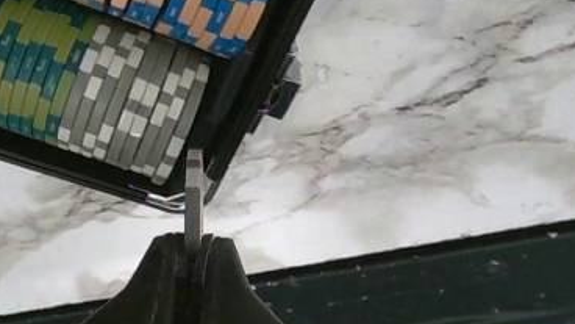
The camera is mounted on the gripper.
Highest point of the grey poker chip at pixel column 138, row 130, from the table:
4.9 cm
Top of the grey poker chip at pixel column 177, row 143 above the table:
4.8 cm
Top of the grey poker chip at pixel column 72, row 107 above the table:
4.8 cm
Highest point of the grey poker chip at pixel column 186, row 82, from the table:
4.8 cm
